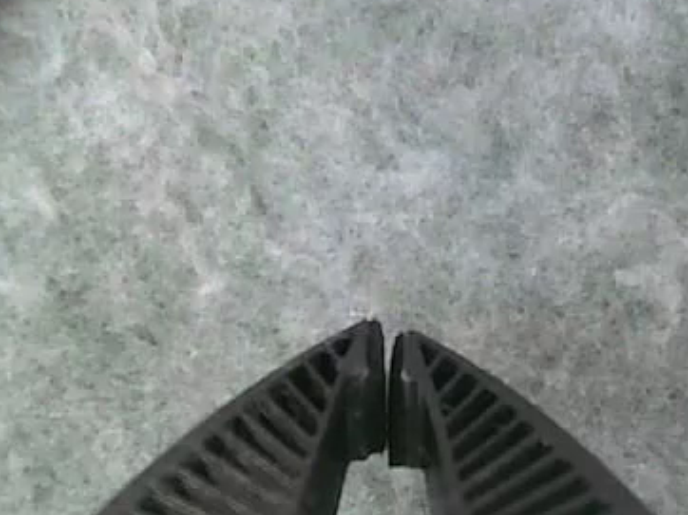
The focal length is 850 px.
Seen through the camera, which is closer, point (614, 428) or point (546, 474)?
point (546, 474)

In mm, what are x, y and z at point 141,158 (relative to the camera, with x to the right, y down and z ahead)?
(-32, -16, 143)

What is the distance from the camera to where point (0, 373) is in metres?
0.142

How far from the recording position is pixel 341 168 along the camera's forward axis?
141 mm

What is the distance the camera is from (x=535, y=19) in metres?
0.141

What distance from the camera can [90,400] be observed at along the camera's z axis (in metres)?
0.140

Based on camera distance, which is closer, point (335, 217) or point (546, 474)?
point (546, 474)

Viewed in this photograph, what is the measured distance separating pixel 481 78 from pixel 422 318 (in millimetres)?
41

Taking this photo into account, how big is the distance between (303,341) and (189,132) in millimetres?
39

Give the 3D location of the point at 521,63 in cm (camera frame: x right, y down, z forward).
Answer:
(3.0, -3.3, 14.1)

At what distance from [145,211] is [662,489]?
9.4 cm

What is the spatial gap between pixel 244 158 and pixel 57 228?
31 mm

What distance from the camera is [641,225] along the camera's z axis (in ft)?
0.450

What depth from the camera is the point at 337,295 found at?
139 mm

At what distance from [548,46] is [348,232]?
1.82 inches

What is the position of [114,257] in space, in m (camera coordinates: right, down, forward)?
(-0.036, 0.000, 0.142)

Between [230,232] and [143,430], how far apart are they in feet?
0.109

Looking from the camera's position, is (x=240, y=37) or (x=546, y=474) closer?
(x=546, y=474)

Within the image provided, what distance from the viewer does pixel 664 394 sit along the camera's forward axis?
5.32 inches

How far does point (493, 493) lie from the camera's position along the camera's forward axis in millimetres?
92

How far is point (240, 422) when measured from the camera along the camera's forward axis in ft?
0.355
